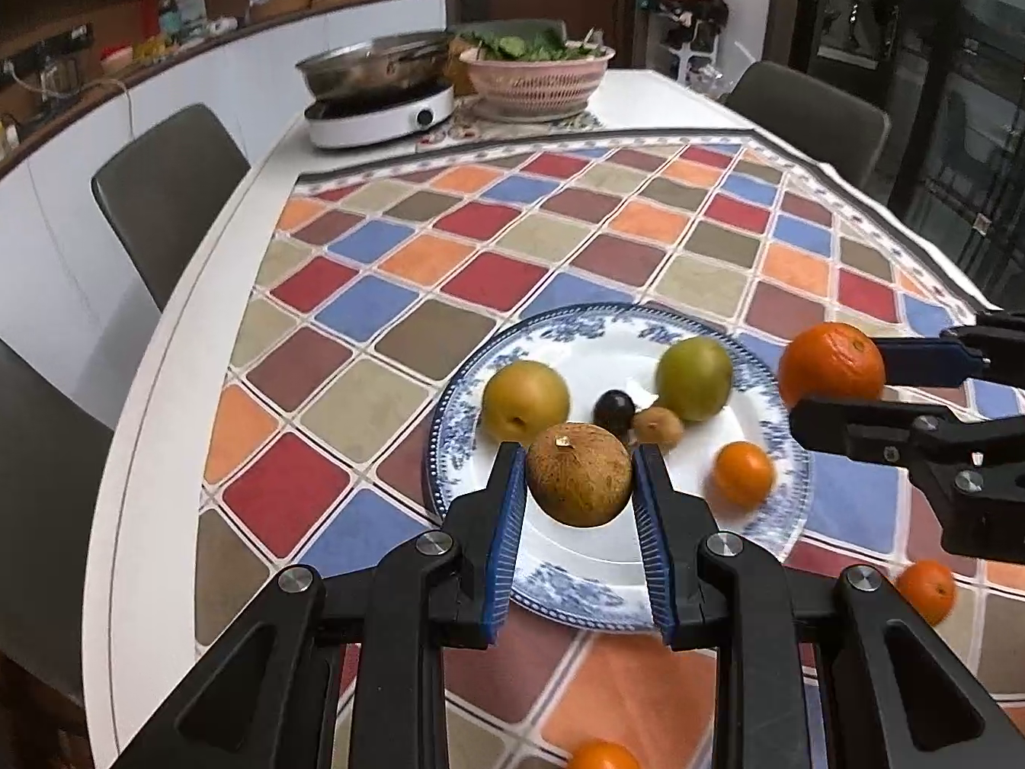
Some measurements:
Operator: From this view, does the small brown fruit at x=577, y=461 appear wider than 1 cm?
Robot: Yes.
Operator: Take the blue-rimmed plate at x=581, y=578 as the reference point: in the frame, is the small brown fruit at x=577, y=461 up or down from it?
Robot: Up.
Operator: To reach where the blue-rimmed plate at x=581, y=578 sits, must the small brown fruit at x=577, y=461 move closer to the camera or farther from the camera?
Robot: Farther.
